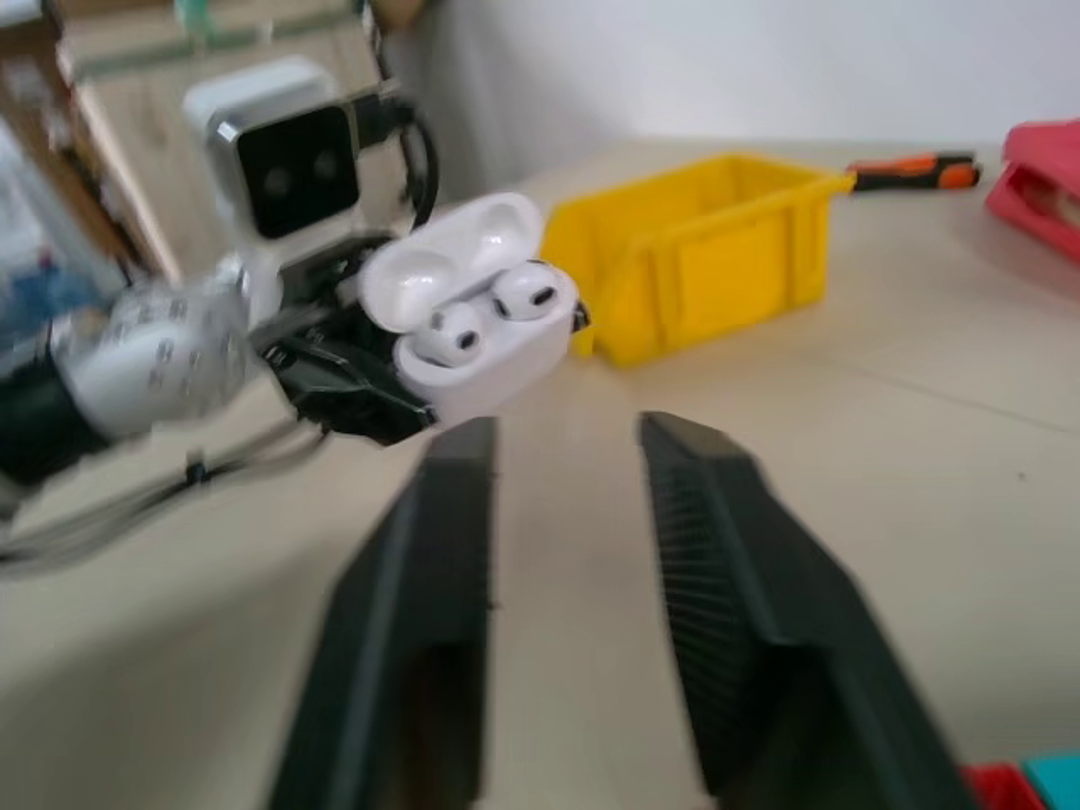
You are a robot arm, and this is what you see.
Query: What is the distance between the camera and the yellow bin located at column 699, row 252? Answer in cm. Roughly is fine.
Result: I'd say 37cm.
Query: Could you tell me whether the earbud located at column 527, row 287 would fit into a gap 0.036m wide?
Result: Yes
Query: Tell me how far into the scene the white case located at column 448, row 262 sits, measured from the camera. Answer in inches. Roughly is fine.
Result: The depth is 7in.
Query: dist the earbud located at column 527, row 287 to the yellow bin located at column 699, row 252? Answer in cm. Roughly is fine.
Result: It's about 22cm.
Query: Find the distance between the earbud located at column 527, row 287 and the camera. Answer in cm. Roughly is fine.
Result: Estimated at 18cm.
